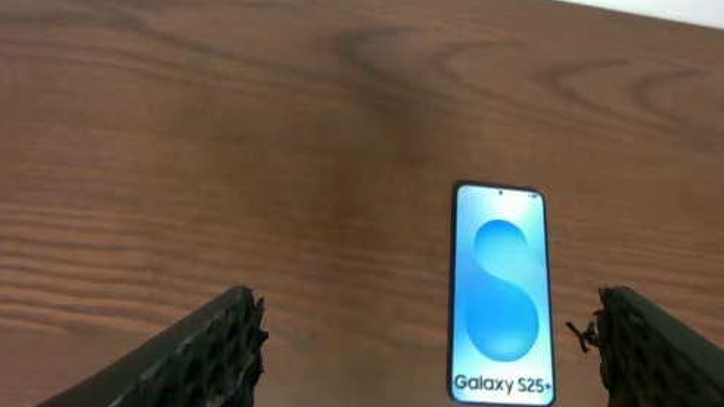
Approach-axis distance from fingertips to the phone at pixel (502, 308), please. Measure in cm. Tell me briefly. The phone at pixel (502, 308): 18.8 cm.
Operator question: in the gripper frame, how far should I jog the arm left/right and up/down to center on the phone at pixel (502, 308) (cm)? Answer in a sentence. Go 5.5 cm right and 18.6 cm down.
